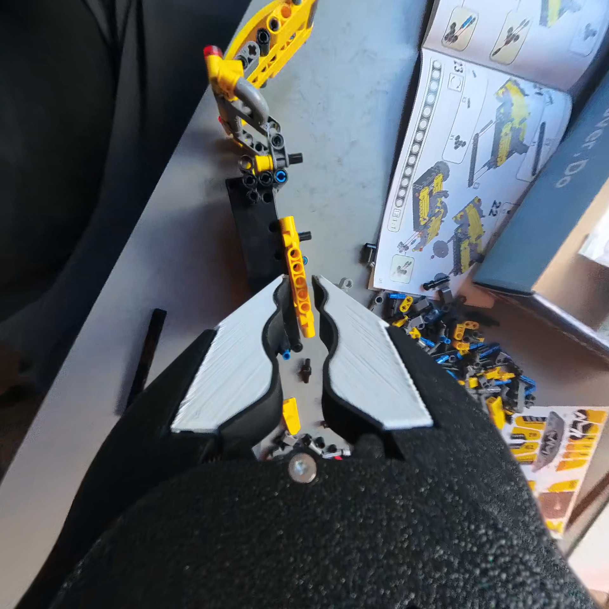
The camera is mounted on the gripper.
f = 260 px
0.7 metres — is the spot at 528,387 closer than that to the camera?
Yes
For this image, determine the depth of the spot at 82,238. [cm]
26.1 centimetres
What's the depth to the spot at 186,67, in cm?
23.9 centimetres
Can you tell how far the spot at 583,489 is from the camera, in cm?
31.7 centimetres
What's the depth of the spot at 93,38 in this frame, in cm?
22.3 centimetres
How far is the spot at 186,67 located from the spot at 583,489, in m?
0.646 metres
